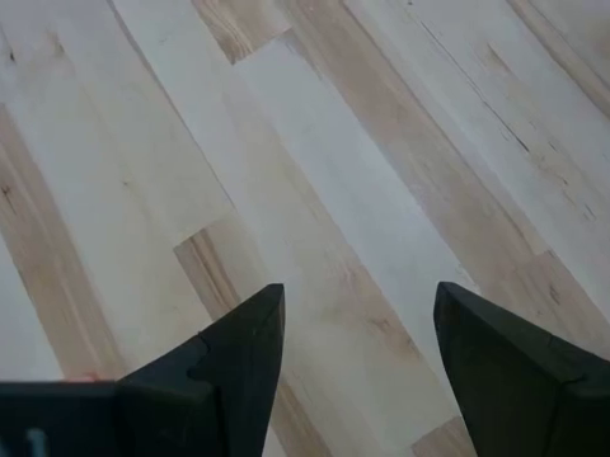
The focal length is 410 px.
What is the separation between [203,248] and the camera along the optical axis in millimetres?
252

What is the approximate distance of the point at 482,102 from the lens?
0.786ft

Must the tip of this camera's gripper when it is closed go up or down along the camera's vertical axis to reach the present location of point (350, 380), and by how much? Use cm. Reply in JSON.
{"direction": "down", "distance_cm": 6.3}

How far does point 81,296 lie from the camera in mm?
259

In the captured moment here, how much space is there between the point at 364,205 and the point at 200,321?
0.116 meters

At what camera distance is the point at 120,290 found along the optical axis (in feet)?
0.840

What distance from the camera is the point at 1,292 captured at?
0.269m

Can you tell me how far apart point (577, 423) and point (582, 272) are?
0.195m

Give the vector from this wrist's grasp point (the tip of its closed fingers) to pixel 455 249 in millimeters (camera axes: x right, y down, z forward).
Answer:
(68, -7, 119)

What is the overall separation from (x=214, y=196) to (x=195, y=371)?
0.660 feet

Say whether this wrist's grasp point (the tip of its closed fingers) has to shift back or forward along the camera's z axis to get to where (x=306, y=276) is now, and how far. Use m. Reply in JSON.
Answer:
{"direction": "forward", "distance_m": 0.130}

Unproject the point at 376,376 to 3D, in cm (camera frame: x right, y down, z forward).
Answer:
(3.9, 8.0, 22.3)

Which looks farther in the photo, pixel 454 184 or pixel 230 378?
pixel 454 184

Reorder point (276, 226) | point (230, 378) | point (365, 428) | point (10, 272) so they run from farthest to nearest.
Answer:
point (10, 272)
point (276, 226)
point (365, 428)
point (230, 378)

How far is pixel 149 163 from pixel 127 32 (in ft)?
0.318

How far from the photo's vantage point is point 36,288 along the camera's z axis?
265 mm

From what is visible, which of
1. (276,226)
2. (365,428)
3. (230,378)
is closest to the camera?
(230,378)

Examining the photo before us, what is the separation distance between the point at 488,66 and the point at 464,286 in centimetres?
13.1

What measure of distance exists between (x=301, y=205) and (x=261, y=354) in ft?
0.557

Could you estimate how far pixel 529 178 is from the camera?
0.747 feet

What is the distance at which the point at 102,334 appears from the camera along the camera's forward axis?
0.830 feet

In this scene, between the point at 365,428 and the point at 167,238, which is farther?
the point at 167,238

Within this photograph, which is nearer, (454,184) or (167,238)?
(454,184)

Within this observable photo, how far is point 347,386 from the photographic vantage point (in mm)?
224

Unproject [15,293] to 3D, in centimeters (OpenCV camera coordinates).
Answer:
(-18.1, 4.1, 26.7)

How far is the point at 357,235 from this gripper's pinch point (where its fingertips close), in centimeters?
13.1

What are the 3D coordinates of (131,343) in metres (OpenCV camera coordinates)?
(-0.102, 0.068, 0.249)
